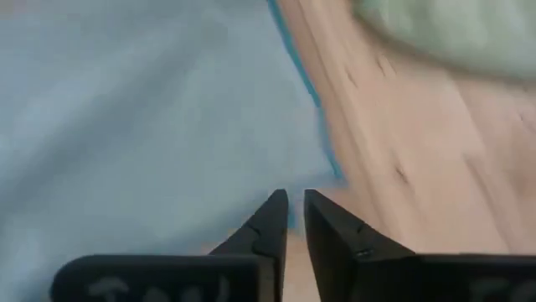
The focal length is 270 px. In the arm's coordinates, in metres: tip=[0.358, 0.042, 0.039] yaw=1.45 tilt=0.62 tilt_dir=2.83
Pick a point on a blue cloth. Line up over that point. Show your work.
Blue cloth: pixel (161, 117)
Going straight down, the gripper lands at: (273, 206)
Gap right in the picture: about -0.070 m
Gap up in the picture: about 0.053 m
Picture right, in the arm's axes = (cos(yaw), sin(yaw)) = (cos(1.45), sin(1.45)) = (0.121, 0.993)
Picture up, in the arm's axes = (-sin(yaw), cos(yaw)) = (-0.993, 0.121)
Move = gap right * picture right + gap up * picture up = -0.070 * (0.121, 0.993) + 0.053 * (-0.993, 0.121) = (-0.061, -0.063) m
Goal = tip + move = (0.358, 0.042) + (-0.061, -0.063) = (0.297, -0.021) m
Distance to move = sqrt((-0.061)^2 + (-0.063)^2) = 0.088 m
Already lined up (within 0.02 m)? 0.088 >= 0.02, so no
